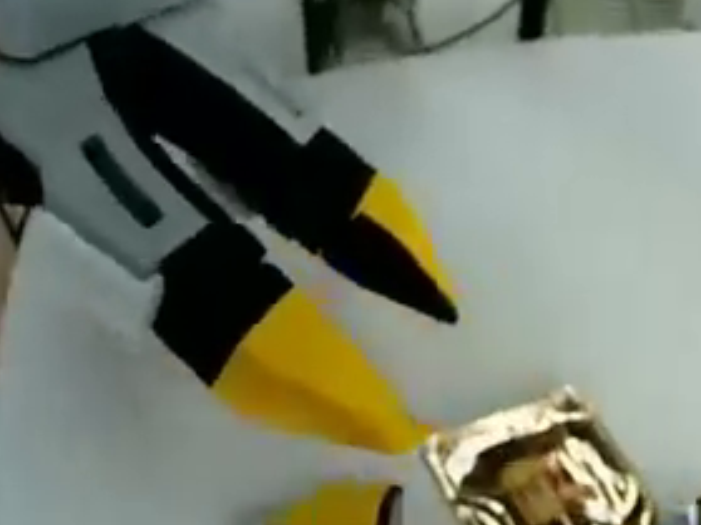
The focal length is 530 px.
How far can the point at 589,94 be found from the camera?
344 mm

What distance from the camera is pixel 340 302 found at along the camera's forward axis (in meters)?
0.231

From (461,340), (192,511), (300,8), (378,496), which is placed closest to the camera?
(378,496)

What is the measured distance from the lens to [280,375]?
0.340ft

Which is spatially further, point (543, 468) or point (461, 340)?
point (461, 340)

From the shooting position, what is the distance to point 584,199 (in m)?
0.260

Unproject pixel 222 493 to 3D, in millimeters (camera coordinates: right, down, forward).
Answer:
(-51, 80, 176)

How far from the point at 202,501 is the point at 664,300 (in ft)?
0.687

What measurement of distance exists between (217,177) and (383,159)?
163 millimetres

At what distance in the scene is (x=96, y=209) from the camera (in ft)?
0.327

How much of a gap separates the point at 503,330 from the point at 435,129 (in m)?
0.160

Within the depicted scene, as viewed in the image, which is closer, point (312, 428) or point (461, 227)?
point (312, 428)

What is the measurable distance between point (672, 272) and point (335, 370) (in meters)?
0.186

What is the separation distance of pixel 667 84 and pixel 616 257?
0.226 m

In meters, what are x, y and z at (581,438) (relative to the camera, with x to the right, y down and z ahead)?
(0.078, 0.064, 0.169)

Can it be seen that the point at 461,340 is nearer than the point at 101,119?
No

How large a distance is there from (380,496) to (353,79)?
0.338m

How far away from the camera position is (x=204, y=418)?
199 mm

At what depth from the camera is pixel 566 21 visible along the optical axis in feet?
7.334

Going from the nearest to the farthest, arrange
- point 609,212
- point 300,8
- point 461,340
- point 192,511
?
1. point 192,511
2. point 461,340
3. point 609,212
4. point 300,8

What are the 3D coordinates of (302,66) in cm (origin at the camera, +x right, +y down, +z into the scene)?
(-19.6, -64.7, 173.5)

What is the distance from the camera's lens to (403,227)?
0.512 feet

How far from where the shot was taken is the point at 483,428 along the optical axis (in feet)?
0.589
